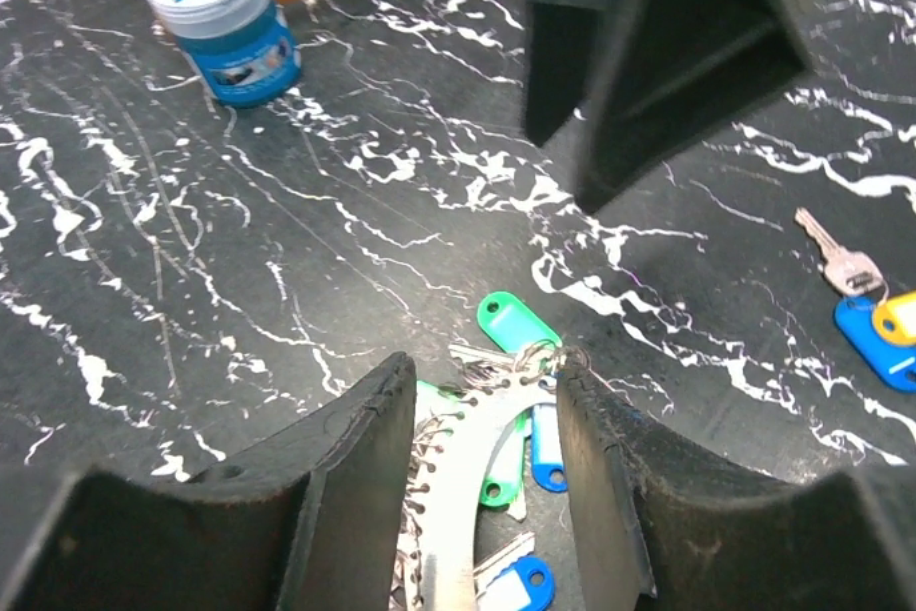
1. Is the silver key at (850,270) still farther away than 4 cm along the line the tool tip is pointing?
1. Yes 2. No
1.
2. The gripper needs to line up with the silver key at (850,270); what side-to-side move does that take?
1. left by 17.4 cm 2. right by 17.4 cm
2.
